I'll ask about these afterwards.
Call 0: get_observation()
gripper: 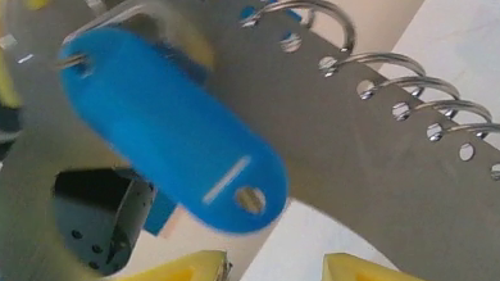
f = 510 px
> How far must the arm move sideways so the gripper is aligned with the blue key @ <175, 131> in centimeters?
1.8 left
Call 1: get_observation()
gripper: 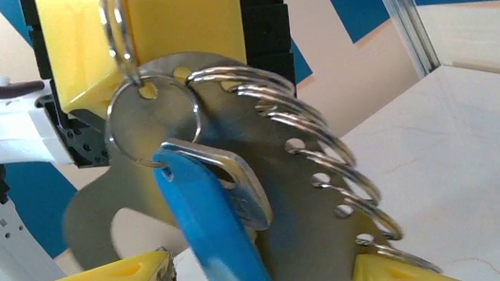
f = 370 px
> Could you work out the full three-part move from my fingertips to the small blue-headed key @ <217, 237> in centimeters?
1.0 left / 1.7 up / 0.7 back
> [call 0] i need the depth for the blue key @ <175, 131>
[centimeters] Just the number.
8.9
